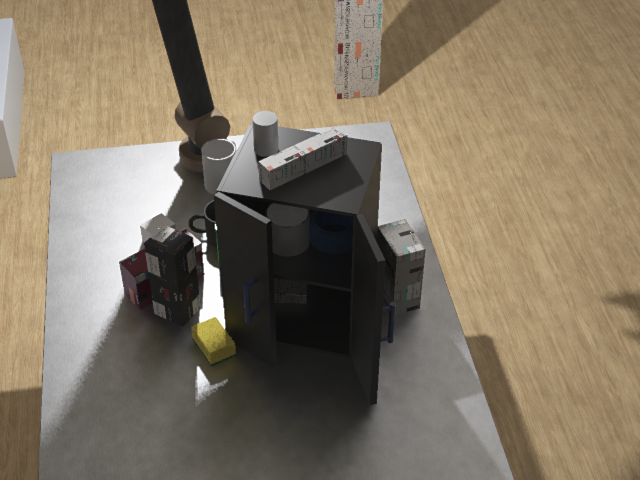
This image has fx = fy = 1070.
### Please tell me the depth of the box at (302,158) as seen from the camera. Use feet.
6.4 ft

### Give me the depth of the mug at (216,161). Use feet.
8.0 ft

### I want to know how far pixel (210,253) is from the camera. Use feet.
7.8 ft

### What's the camera's distance to pixel (276,354) in feet?
6.9 ft

### Pixel (314,226) closer than 4 ft to the lens? Return a boolean.
false

### Give me the depth of pixel (508,303). Use feet.
10.1 ft

